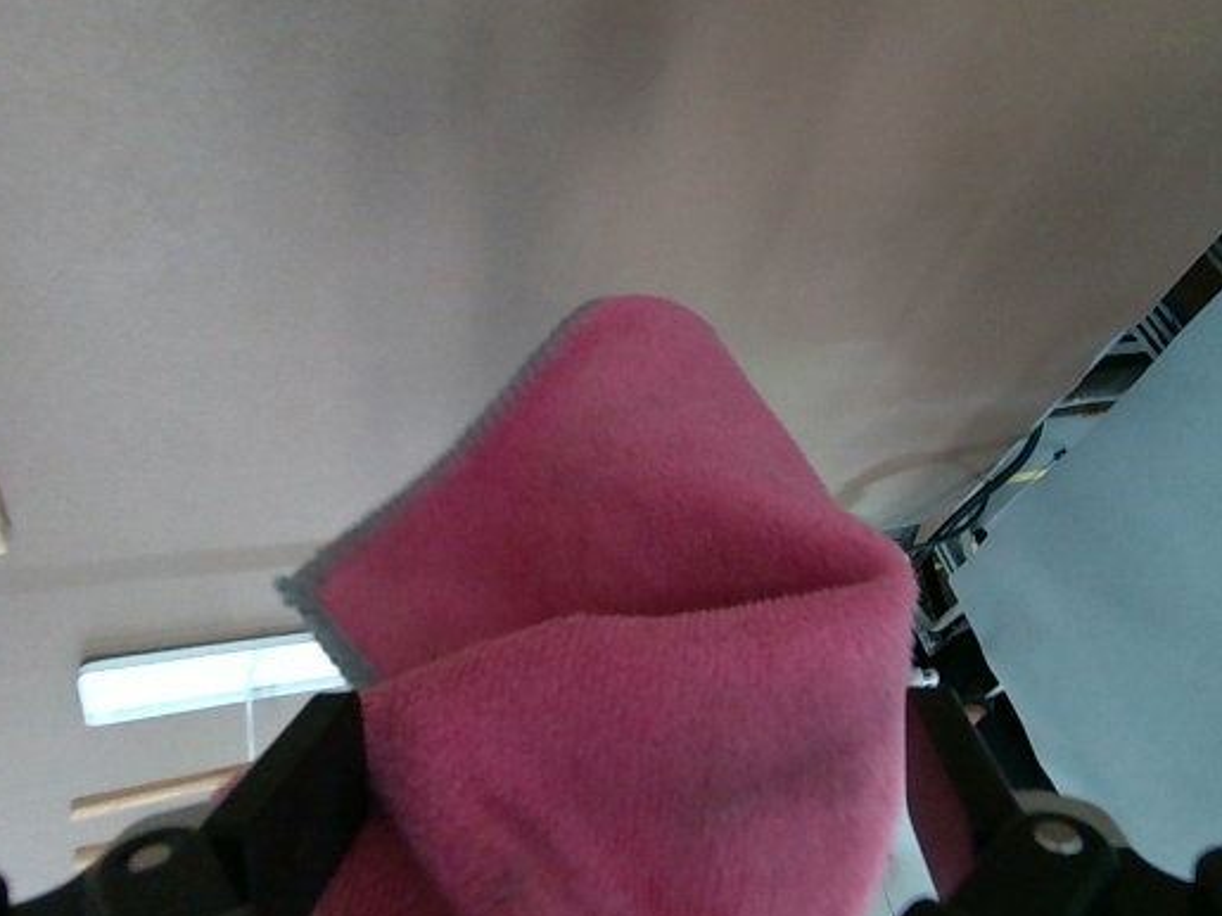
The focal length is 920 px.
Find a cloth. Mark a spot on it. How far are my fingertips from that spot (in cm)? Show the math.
Where the fingertips would meet: at (638, 698), depth ≈ 16.4 cm
Cloth: at (622, 639), depth ≈ 14.9 cm
Forward = object depth − fingertip depth = 14.9 − 16.4 = -1.5 cm
Right of the fingertips ≈ -0.2 cm
Down from the fingertips ≈ -1.5 cm
Total distance = √(forward² + right² + down²) = √((-1.5)² + (-0.2)² + (-1.5)²) = 2.1 cm
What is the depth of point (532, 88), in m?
0.426
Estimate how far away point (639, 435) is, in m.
0.178
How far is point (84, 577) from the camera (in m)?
0.609
